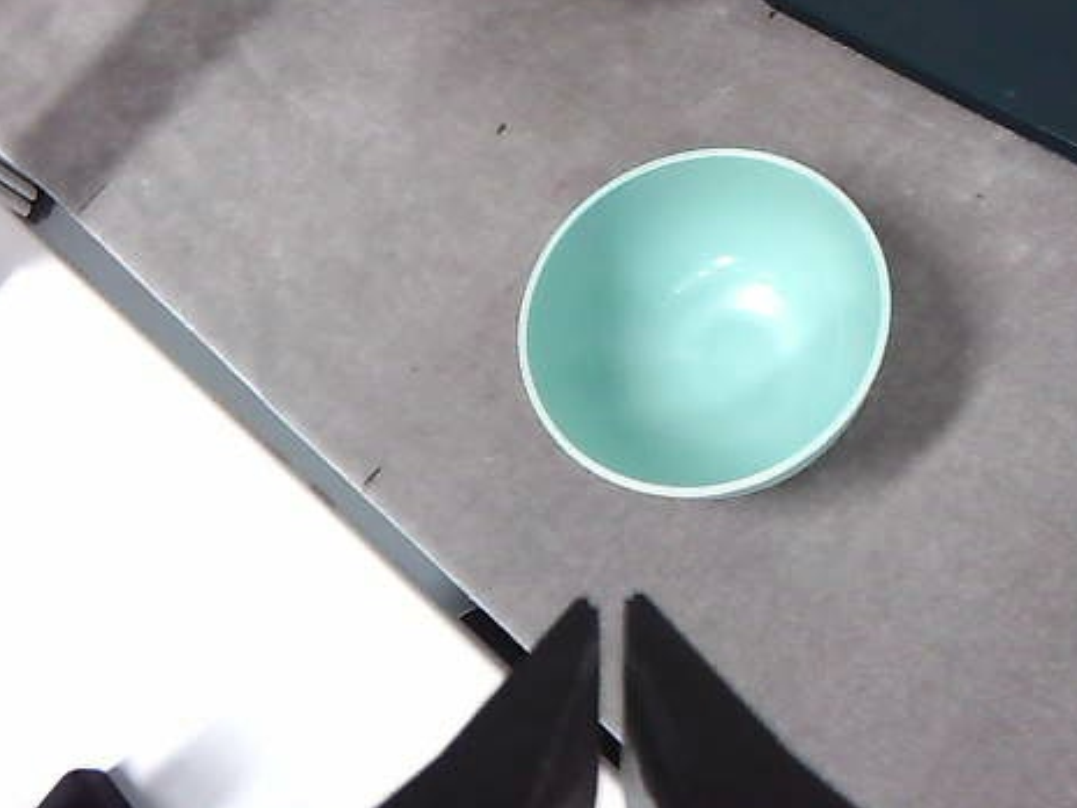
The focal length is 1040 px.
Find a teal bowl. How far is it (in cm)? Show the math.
Position in the image: (709, 307)
Edge pixels: (679, 495), (729, 150)
Apparent size = √((729 − 679)² + (495 − 150)²) = 349 px
True size ≈ 11.6 cm
Depth = focal length × true size ÷ apparent size = 1040 × 11.6 ÷ 349 = 34.6 cm
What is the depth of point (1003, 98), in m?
0.380
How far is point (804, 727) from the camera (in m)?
0.331
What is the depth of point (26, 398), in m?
0.470
